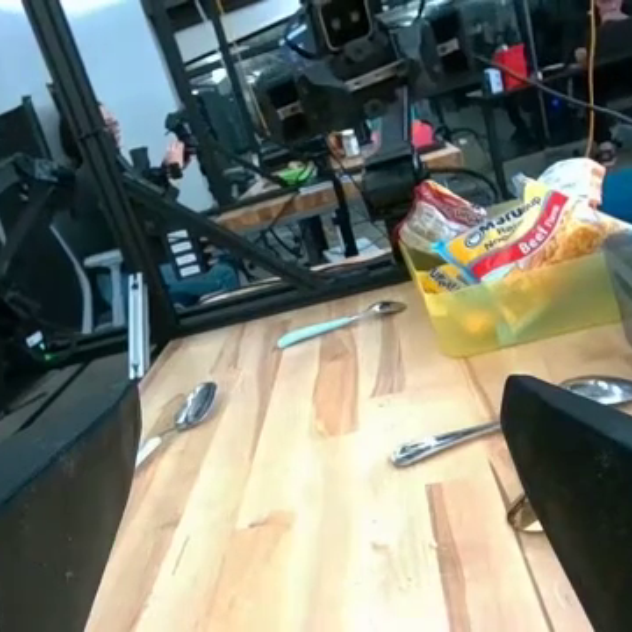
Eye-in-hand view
closest to end effector among the yellow bin at (555, 299) and the silver spoon at (625, 388):
the silver spoon
